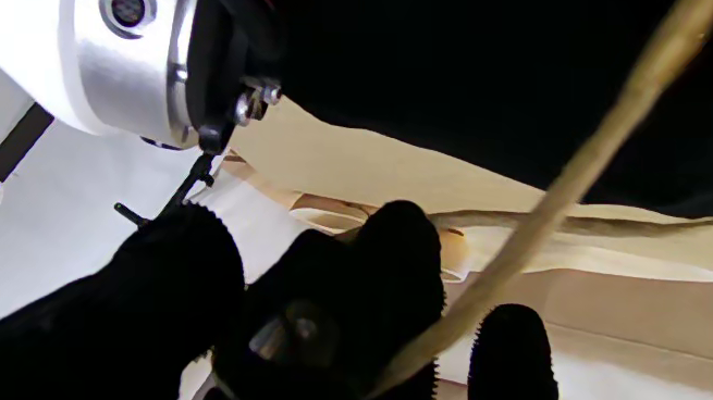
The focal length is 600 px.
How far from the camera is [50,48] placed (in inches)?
4.69

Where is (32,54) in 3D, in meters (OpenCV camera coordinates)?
(-0.070, -0.032, 0.121)

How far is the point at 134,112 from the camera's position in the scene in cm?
13.4

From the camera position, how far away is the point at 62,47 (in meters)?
0.120

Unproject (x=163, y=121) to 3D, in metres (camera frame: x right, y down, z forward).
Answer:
(-0.045, -0.019, 0.135)

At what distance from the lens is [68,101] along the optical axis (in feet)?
0.422

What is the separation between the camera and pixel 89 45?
12.2 cm

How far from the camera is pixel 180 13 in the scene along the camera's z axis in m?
0.123

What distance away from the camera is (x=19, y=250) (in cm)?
96.2

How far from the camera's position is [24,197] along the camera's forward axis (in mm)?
950

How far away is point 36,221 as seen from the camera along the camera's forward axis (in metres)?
0.972
